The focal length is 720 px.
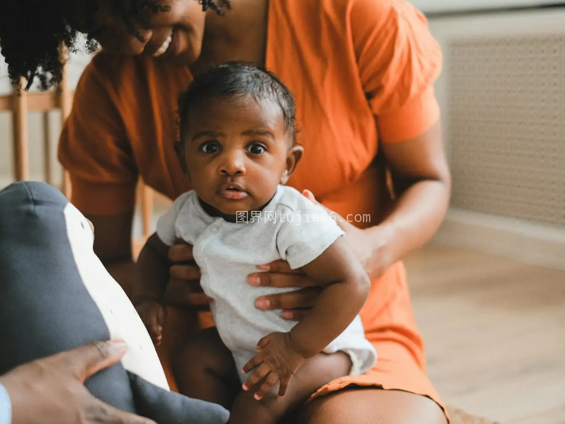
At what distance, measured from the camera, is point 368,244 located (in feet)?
3.33

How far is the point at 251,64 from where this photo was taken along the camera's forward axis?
998 mm

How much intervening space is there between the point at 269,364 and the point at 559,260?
1.73 meters

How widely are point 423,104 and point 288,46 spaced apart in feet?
0.74

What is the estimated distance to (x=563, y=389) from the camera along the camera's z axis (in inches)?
60.3

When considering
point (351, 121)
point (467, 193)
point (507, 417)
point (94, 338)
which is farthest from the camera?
point (467, 193)

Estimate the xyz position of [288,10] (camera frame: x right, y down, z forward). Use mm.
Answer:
(9, -302, 1088)

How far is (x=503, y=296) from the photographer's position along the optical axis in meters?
2.12

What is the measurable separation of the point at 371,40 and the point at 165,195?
0.46 m

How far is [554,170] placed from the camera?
2330 mm

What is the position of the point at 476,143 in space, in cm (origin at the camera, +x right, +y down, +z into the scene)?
(70, -25, 259)

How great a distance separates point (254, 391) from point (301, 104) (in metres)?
0.44

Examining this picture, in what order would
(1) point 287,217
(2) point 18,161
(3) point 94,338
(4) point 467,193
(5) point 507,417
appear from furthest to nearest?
(4) point 467,193, (2) point 18,161, (5) point 507,417, (1) point 287,217, (3) point 94,338

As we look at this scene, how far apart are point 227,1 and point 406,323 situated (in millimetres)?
563

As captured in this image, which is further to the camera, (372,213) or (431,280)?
(431,280)

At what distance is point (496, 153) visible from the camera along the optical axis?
252 cm

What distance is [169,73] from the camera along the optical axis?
113 centimetres

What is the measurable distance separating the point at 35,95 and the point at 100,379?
6.12 ft

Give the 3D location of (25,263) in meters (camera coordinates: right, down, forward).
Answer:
(-0.24, 0.05, 0.68)

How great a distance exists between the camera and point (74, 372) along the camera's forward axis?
0.65m

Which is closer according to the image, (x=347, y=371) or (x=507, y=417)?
(x=347, y=371)

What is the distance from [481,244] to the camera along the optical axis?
2.61m

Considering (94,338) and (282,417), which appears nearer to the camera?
(94,338)
